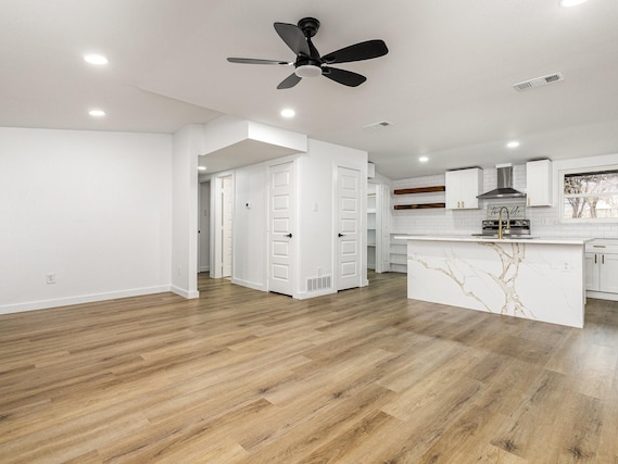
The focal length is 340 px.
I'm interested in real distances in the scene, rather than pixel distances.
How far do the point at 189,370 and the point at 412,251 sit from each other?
376cm

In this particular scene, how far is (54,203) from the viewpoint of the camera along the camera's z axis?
4.72m

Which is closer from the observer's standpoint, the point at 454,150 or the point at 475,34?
the point at 475,34

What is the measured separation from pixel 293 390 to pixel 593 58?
3497 millimetres

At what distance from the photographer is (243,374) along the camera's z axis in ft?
8.48

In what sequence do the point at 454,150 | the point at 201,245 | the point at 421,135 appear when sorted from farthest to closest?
the point at 201,245, the point at 454,150, the point at 421,135

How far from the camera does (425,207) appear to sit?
26.5ft

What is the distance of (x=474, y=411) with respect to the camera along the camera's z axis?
2.10 m

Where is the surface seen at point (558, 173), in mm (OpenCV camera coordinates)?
(4644, -1092, 6324)

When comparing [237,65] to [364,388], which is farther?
[237,65]

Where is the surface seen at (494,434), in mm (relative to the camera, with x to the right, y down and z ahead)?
(1026, 1116, 1873)

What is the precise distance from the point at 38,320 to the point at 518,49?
5717 mm

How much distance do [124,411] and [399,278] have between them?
6138 millimetres

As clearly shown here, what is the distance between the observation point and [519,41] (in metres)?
2.52

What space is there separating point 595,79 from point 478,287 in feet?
8.58

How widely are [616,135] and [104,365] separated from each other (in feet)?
22.6

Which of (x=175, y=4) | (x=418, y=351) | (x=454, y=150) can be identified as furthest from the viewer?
(x=454, y=150)

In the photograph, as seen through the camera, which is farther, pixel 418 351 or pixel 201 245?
pixel 201 245

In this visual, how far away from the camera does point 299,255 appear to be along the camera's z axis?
5326mm

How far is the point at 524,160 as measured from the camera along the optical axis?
6.45 m

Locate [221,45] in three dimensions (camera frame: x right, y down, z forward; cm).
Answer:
(-68, -144, 257)

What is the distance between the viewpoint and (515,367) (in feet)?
9.00

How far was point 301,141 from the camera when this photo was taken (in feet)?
17.1
